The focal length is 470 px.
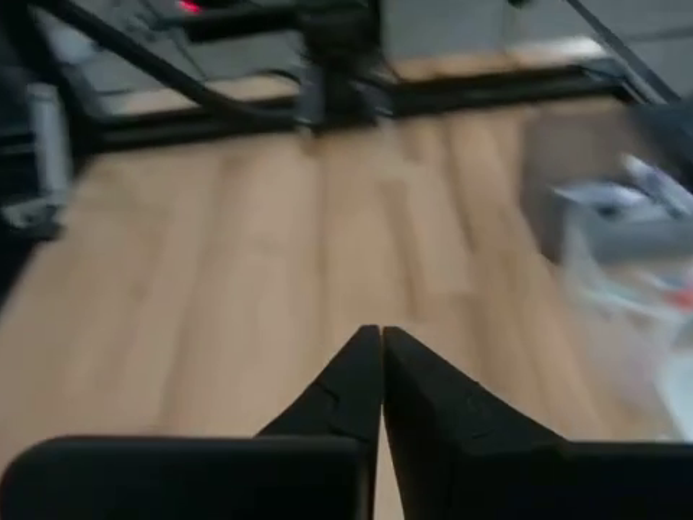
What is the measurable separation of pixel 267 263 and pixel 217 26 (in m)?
0.576

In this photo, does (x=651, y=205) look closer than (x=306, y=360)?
No

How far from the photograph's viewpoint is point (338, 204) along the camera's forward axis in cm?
52.8

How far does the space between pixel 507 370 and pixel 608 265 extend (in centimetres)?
14.2

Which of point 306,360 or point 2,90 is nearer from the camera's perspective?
point 306,360

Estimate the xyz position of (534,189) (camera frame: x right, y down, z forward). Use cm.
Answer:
(18.6, -6.9, 46.2)

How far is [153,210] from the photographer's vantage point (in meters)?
0.558

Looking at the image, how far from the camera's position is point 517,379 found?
0.362 meters

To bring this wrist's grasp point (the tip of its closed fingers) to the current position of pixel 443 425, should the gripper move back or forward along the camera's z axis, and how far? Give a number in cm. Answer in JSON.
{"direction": "back", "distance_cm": 4.7}

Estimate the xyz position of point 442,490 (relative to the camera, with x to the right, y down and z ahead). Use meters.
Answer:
(0.013, 0.030, 0.061)

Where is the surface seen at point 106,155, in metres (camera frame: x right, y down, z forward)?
(-0.341, -0.148, 0.657)

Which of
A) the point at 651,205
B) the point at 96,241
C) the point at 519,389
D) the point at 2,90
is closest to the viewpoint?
the point at 519,389

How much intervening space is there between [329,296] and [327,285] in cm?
1.5

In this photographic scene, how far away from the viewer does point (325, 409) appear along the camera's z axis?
0.066 meters

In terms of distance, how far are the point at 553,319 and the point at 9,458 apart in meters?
0.453

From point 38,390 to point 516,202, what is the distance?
49.1 cm

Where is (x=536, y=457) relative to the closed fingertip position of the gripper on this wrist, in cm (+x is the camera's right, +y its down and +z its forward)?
(0.6, -0.3, -7.0)

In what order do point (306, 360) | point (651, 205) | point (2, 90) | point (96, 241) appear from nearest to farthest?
point (306, 360), point (651, 205), point (96, 241), point (2, 90)

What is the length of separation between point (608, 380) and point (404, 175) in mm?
305

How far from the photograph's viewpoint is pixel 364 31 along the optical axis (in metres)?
0.558

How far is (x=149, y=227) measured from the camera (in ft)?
1.758

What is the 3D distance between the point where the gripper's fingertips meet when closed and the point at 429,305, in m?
0.316

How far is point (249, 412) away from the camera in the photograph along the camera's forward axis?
0.365 metres

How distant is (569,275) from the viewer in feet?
1.319

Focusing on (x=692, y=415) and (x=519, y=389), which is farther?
(x=519, y=389)

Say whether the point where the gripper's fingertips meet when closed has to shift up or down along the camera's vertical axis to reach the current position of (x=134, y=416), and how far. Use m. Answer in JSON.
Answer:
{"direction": "down", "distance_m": 0.107}

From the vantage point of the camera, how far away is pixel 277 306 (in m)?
0.435
